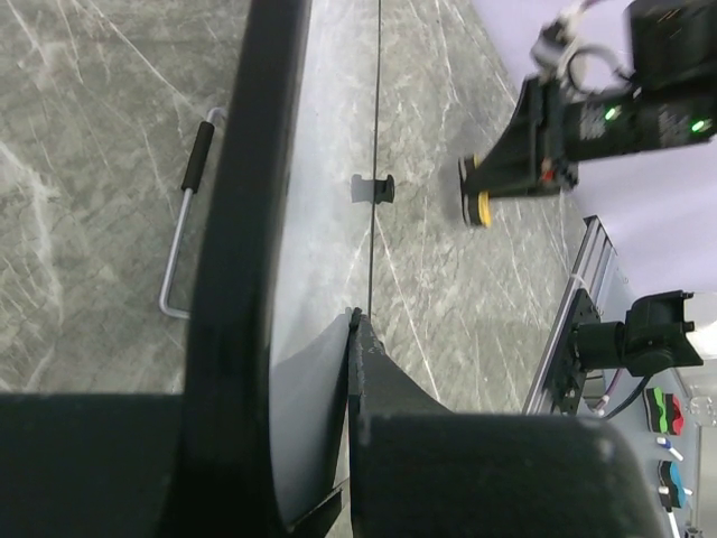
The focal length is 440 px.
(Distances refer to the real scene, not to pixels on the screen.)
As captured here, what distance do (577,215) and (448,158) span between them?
34.9 centimetres

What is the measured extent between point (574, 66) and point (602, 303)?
44.2 centimetres

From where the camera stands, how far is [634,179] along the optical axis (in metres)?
0.715

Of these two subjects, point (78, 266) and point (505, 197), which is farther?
point (505, 197)

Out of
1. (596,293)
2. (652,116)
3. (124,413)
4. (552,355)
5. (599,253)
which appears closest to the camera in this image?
(124,413)

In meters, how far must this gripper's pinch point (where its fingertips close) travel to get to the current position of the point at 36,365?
0.177

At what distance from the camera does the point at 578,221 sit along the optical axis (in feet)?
2.405

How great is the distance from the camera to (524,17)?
653mm

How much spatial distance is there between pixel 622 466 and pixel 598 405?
70.0 centimetres

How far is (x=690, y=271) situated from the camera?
2.510ft

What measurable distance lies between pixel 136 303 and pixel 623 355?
21.70 inches

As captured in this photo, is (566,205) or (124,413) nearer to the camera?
(124,413)

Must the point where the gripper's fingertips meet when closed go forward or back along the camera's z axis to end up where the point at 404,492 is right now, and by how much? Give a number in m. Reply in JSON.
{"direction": "back", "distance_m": 0.117}

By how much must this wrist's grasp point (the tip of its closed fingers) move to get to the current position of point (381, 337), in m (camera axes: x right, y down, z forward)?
(0.027, 0.040, 0.233)

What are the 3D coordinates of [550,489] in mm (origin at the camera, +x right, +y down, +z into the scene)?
(14, 16, 31)

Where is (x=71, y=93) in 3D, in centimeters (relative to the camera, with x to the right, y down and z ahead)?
(-17.0, -10.6, 25.8)

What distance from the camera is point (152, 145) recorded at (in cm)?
28.4

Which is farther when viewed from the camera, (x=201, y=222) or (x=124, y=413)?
(x=201, y=222)

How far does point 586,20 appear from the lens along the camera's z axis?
61.7cm

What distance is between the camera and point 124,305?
0.836 ft

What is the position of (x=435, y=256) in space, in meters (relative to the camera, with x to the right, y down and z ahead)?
(0.081, -0.016, 0.456)

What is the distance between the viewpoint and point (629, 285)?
826 millimetres

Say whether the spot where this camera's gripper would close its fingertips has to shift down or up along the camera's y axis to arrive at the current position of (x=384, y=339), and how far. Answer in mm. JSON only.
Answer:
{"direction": "down", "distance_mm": 41}

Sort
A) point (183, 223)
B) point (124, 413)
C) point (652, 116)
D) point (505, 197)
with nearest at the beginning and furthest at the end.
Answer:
point (124, 413) → point (183, 223) → point (652, 116) → point (505, 197)

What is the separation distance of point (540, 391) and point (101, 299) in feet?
1.612

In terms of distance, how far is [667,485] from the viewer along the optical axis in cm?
73.3

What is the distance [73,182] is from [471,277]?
1.251 feet
